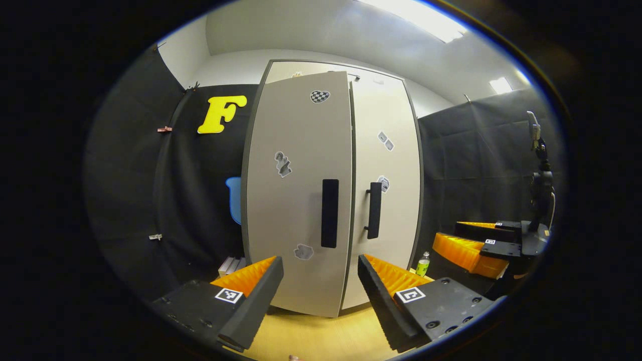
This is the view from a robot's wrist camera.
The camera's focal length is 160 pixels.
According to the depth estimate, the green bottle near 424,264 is 598 mm from the camera.
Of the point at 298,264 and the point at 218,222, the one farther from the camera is the point at 218,222.
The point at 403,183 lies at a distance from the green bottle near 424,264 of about 596 mm.
